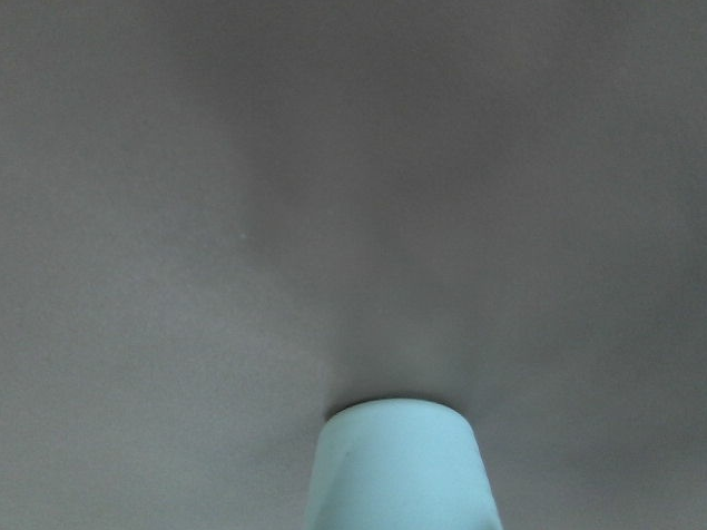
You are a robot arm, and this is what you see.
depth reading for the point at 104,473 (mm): 236
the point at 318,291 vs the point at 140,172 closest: point at 140,172
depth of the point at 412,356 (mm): 162
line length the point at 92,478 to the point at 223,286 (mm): 166
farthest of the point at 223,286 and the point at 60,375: point at 60,375
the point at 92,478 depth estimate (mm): 240
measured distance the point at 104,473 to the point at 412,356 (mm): 166
